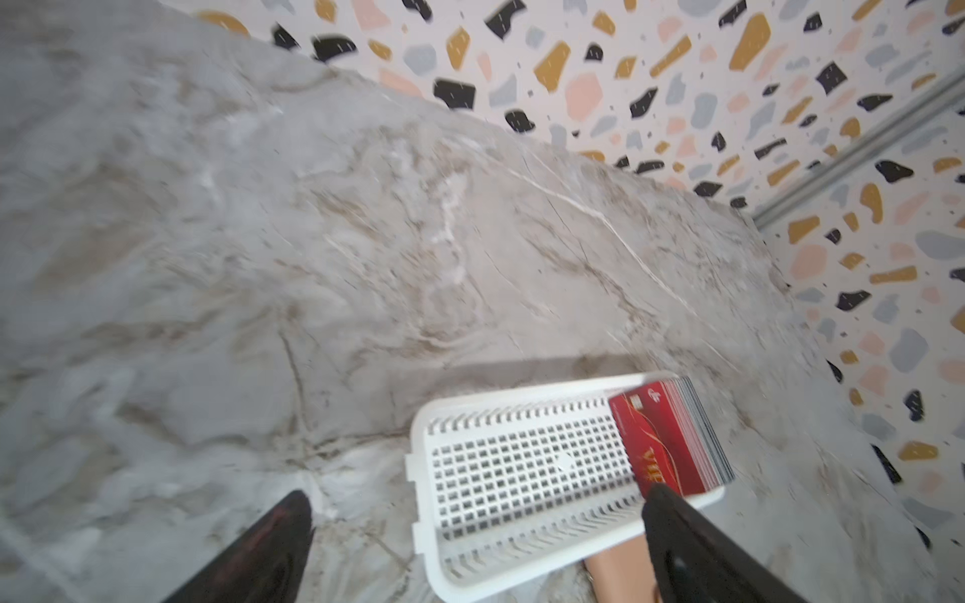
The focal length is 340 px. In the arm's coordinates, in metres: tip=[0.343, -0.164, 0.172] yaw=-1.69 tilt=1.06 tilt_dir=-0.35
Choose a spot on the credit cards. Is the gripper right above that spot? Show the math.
Credit cards: pixel (665, 444)
Where the gripper would land: (383, 521)
Offset right in the image ≈ 0.221 m
Offset up in the image ≈ 0.054 m
Image right, in the arm's axes = (cos(yaw), sin(yaw)) = (cos(-1.69), sin(-1.69)) = (-0.119, -0.993)
Image up, in the arm's axes = (-sin(yaw), cos(yaw)) = (0.993, -0.119)
Move = offset right * image right + offset up * image up = 0.221 * (-0.119, -0.993) + 0.054 * (0.993, -0.119) = (0.027, -0.226) m
Goal = tip + move = (0.343, -0.164) + (0.027, -0.226) = (0.370, -0.390) m
Distance to move = sqrt(0.027^2 + (-0.226)^2) = 0.228 m
Lined up (within 0.02 m)? 0.228 >= 0.02, so no
